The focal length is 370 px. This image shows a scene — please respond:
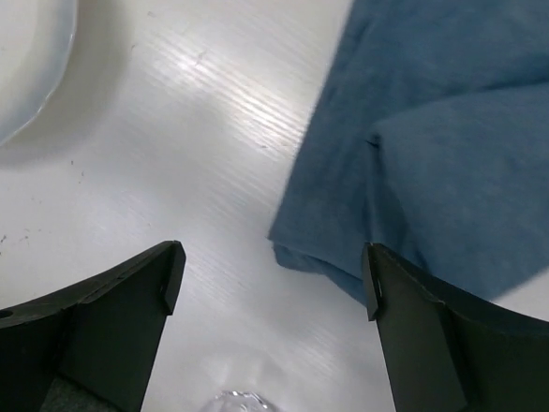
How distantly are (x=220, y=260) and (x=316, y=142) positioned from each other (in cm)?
11.3

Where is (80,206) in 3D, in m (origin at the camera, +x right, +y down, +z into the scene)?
(-0.150, 0.000, 0.286)

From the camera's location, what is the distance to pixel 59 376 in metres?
0.076

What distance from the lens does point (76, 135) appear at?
27.9cm

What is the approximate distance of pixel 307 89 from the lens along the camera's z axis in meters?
0.256

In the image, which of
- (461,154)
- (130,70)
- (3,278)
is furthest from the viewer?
(3,278)

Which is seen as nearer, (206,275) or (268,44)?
(268,44)

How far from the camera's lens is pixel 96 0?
264mm

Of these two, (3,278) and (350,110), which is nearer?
(350,110)

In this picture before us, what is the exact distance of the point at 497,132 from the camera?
0.203 m

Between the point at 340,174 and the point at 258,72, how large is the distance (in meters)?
0.092

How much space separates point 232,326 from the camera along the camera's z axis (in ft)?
0.938

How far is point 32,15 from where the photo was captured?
0.885 feet

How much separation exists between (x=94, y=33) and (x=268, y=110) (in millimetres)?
139

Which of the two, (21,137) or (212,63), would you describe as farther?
(21,137)

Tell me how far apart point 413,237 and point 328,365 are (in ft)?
0.418

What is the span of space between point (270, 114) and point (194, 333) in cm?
17.8

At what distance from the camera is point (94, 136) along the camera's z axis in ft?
0.910

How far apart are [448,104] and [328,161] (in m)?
0.083

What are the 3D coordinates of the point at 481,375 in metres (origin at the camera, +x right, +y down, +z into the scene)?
(0.036, 0.030, 0.063)

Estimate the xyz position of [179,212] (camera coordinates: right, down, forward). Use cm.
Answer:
(-7.1, 0.5, 27.8)

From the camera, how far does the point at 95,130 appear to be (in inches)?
10.90

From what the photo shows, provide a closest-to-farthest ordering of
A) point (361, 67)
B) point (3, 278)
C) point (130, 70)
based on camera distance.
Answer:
point (361, 67) → point (130, 70) → point (3, 278)
